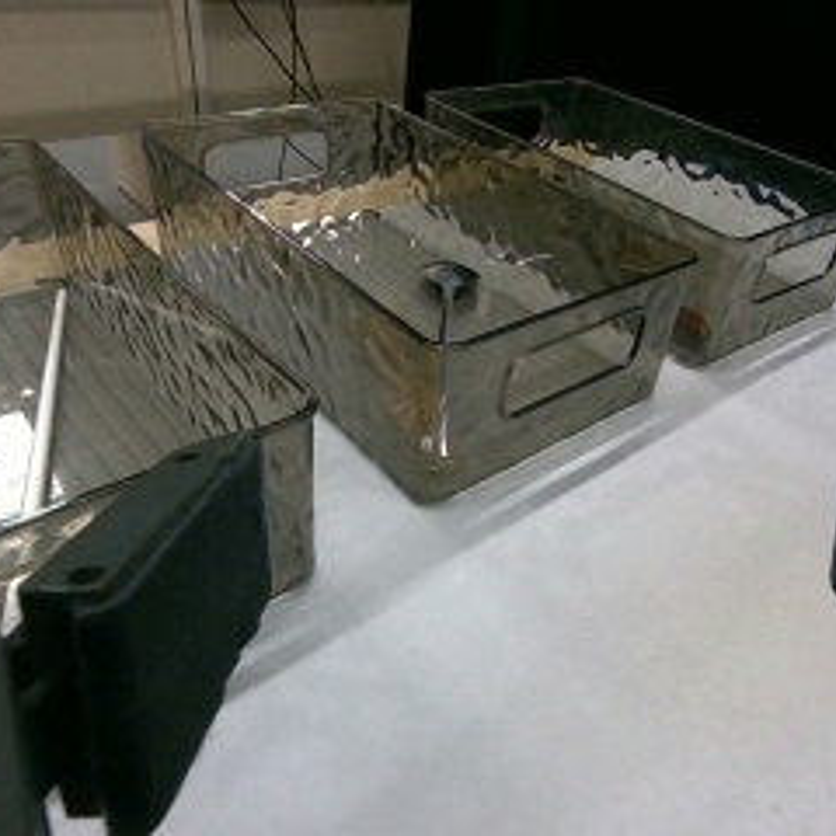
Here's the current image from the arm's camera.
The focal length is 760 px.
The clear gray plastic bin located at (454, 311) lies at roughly 0.423 meters from the camera.
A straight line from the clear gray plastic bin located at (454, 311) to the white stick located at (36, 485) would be 0.222 meters long.
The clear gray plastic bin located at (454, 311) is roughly 0.268 meters across.
